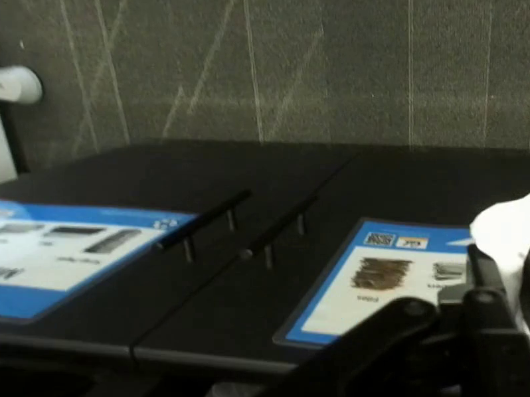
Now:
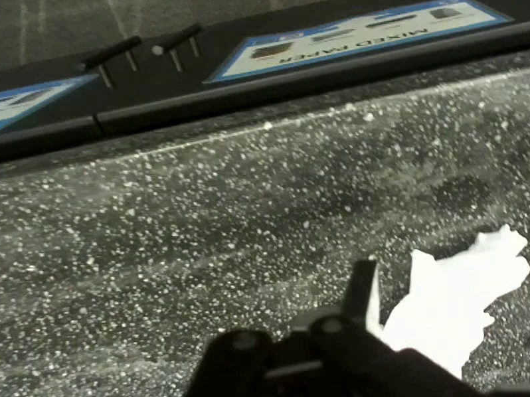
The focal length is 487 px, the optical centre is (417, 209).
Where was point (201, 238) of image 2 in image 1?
out of view
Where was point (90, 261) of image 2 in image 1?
out of view
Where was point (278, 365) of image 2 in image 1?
on the gripper
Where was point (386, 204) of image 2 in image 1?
out of view
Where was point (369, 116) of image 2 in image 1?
out of view
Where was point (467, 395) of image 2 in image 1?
on the gripper
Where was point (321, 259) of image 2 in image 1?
out of view
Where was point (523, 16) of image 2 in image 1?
out of view
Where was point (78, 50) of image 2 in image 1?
[215, 136]
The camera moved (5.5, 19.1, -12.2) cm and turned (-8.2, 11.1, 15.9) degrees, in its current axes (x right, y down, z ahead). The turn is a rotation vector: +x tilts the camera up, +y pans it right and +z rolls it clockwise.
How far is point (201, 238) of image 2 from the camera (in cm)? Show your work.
Match in image 1: out of view, so can't triangulate
Estimated depth ≈ 29.0 cm
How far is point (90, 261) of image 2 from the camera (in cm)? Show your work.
Match in image 1: out of view, so can't triangulate
Estimated depth ≈ 28.8 cm
